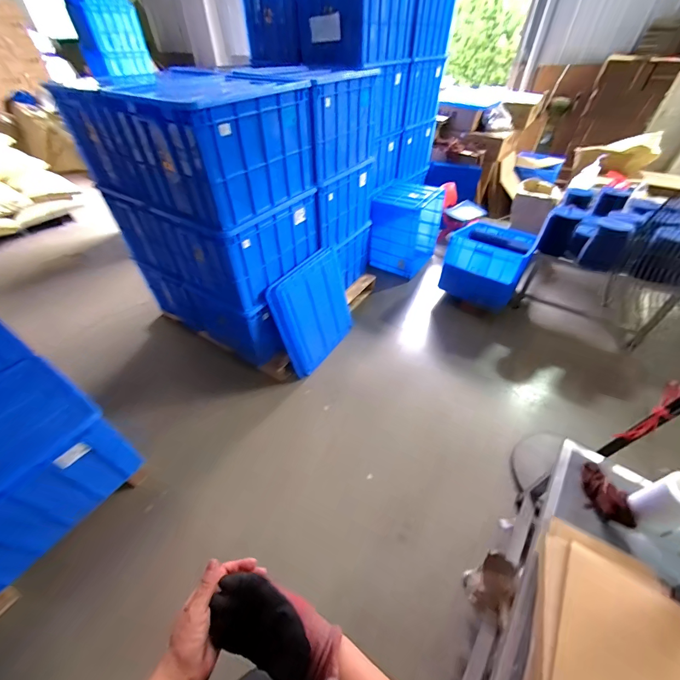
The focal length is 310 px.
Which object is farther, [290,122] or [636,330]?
[636,330]

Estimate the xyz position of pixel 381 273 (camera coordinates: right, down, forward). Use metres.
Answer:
(0.345, -0.555, 2.620)

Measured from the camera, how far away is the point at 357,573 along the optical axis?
1.76 m

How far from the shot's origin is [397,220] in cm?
229.8

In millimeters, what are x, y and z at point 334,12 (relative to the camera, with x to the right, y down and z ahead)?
(-29, -1802, 1729)

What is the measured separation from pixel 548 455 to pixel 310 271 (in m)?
1.43

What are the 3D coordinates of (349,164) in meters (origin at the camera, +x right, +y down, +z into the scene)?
(0.052, -0.953, 1.705)

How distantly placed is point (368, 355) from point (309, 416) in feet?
1.84

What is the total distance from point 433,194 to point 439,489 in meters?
2.04

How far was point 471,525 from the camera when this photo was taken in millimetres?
1637

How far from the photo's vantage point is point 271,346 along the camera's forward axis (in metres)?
1.69

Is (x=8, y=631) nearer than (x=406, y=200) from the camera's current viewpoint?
Yes

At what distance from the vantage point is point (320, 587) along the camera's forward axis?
68.52 inches

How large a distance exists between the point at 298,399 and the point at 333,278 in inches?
28.74

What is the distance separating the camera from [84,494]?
1.15 metres

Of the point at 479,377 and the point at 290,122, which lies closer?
the point at 290,122

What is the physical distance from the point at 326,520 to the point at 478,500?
858 mm

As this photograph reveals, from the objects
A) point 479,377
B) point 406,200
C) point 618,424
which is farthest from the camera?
point 406,200

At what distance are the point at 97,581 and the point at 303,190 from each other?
1.89 m

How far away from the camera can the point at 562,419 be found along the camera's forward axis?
63.83 inches

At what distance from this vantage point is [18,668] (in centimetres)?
111.0

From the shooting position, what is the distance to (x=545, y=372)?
6.486ft

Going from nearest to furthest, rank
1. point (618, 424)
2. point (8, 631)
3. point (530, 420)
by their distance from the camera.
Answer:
point (8, 631), point (618, 424), point (530, 420)
